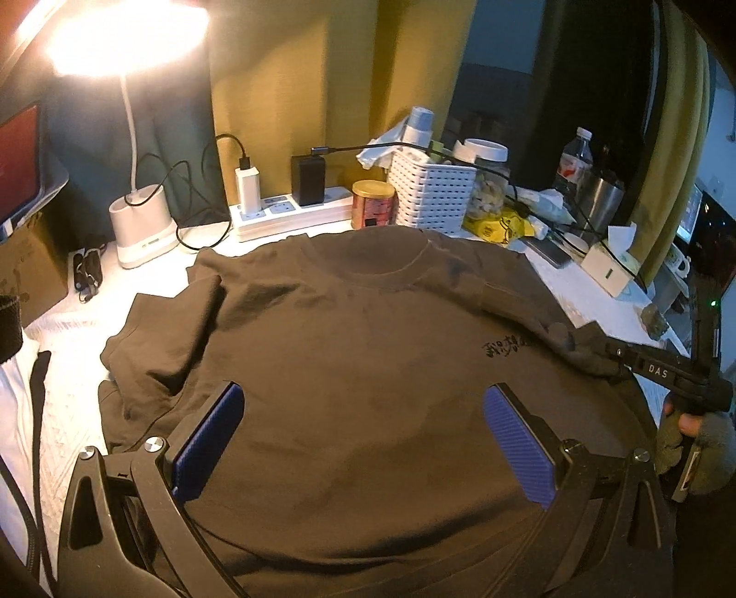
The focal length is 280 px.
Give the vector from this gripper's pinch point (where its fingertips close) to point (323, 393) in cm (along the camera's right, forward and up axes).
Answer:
(-3.1, 7.3, -3.3)

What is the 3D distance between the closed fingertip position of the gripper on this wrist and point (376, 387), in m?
0.089

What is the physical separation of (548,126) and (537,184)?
0.215 meters

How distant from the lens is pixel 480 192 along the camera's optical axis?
354mm

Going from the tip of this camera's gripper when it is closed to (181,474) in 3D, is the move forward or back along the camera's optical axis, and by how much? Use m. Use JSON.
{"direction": "back", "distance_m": 0.076}

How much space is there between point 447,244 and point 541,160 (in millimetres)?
720

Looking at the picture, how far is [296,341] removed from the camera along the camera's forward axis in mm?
235

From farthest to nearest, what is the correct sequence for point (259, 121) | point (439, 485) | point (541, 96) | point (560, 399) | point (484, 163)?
point (541, 96), point (484, 163), point (259, 121), point (560, 399), point (439, 485)

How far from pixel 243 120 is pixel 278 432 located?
0.352 meters

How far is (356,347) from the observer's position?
23.8cm

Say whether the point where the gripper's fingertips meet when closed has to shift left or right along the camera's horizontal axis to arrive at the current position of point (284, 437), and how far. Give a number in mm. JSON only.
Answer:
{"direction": "left", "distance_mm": 56}

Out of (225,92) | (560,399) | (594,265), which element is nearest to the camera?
(560,399)

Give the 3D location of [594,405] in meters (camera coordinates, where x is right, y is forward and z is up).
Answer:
(0.222, 0.195, -0.100)

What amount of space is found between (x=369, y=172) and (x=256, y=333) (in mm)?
291

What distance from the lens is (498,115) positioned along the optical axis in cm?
59.5

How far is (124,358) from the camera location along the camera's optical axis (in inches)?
6.59

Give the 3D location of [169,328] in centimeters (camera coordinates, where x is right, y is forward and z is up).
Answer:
(-18.2, 21.7, -2.3)

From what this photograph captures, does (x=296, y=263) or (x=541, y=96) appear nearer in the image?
(x=296, y=263)

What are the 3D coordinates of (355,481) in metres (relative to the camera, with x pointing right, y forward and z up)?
(-0.006, 0.160, -0.117)

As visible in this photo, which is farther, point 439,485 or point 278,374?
point 278,374

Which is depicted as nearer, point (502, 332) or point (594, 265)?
point (502, 332)

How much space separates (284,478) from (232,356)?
10.9 centimetres

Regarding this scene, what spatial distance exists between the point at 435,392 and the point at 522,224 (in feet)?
1.065

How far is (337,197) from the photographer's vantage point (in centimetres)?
39.6

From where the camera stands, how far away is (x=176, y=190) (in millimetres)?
320

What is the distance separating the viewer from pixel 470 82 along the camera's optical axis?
20.35 inches

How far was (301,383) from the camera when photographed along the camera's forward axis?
208 mm
